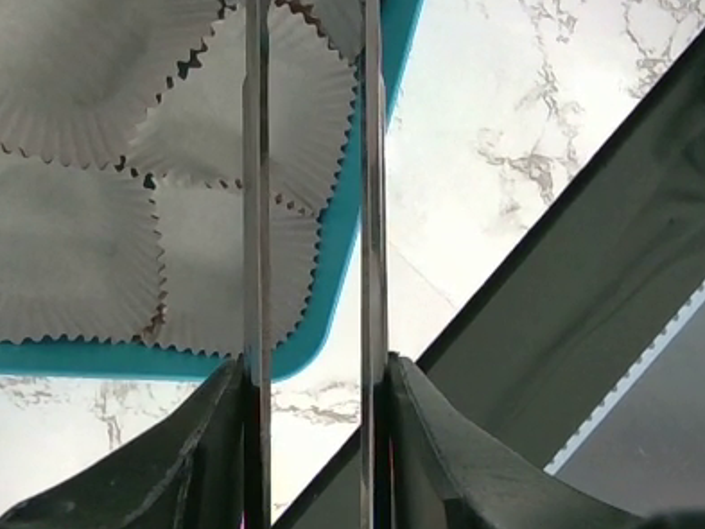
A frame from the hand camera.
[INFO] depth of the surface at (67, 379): 26.3 centimeters
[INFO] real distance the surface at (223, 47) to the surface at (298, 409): 16.5 centimeters
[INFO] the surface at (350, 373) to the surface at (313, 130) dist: 12.5 centimeters
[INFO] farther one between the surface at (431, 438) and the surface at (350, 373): the surface at (350, 373)
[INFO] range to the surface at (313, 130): 24.4 centimeters
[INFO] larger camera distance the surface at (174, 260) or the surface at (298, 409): the surface at (298, 409)
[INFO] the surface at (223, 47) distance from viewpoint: 22.2 centimeters
